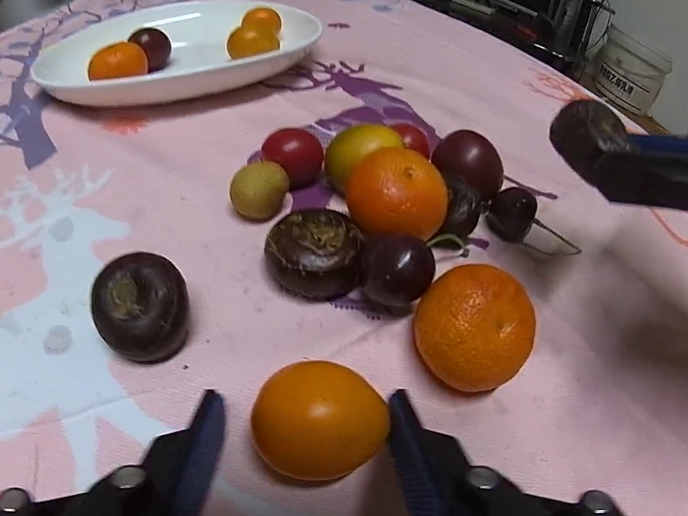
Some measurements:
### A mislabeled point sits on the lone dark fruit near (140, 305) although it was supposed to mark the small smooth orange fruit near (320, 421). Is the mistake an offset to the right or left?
left

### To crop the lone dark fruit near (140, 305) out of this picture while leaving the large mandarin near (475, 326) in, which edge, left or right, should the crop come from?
left

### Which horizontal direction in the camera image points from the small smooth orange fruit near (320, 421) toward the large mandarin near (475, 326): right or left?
right

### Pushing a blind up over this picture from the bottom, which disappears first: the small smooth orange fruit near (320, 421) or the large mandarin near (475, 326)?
the small smooth orange fruit

